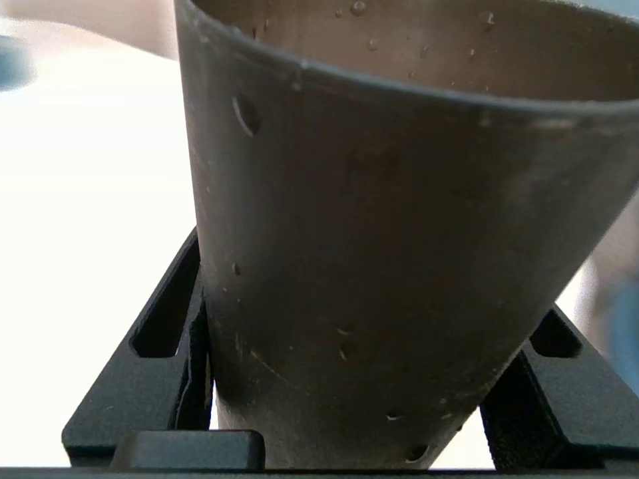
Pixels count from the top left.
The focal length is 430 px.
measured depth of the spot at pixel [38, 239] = 39 cm
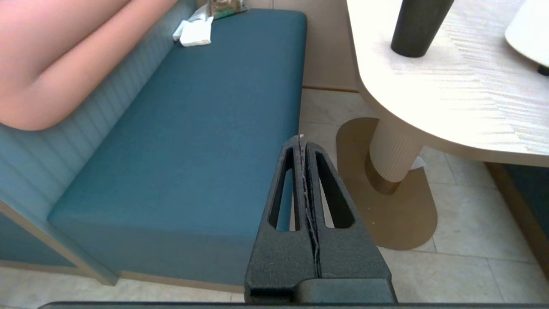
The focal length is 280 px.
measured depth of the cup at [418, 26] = 44 cm
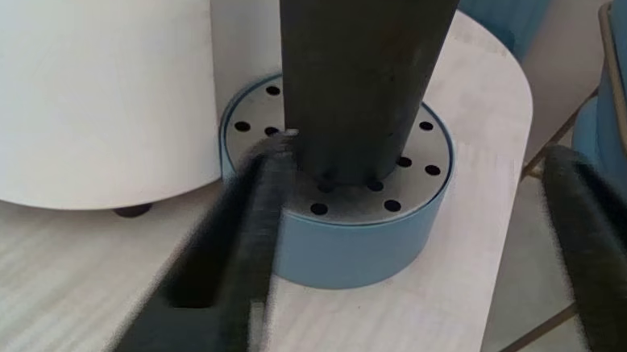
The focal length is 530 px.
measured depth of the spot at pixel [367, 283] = 28 cm
